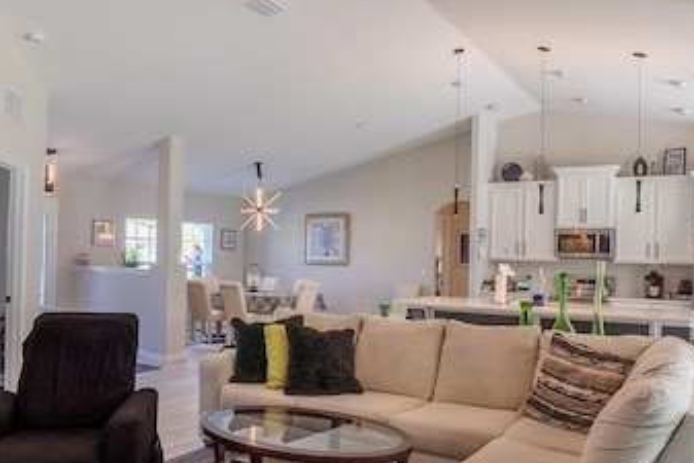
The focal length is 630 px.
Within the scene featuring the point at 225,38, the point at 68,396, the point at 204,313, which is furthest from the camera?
the point at 204,313

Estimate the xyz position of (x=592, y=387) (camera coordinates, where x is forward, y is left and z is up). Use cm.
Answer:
(294, -120, -77)

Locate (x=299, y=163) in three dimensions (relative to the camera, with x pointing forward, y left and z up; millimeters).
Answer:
(9880, 708, 1044)

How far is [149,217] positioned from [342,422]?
7.94 metres

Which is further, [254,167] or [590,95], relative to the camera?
[254,167]

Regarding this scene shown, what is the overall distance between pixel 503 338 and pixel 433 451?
0.82 metres

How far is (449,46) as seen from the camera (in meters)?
5.90

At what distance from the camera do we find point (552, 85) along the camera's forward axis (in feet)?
22.4

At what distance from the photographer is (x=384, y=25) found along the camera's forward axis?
212 inches

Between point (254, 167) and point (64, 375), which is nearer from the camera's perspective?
point (64, 375)

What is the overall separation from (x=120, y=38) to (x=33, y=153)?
129 centimetres

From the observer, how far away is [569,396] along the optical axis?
9.82 ft

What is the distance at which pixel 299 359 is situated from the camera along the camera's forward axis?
3.78 metres

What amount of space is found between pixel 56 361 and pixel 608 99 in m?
6.11

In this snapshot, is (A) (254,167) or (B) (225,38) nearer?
(B) (225,38)

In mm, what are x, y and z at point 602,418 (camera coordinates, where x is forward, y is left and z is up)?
(2251, -960, -703)

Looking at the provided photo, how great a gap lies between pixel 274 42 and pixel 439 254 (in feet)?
16.3

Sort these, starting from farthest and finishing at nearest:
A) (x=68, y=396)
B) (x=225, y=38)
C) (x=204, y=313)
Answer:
(x=204, y=313)
(x=225, y=38)
(x=68, y=396)

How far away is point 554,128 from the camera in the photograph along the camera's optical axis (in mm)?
8236

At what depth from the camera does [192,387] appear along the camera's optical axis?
6.10 metres

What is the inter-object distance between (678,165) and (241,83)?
5.08 meters

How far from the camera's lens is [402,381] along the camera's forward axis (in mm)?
3818

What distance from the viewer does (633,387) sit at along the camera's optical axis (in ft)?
7.21
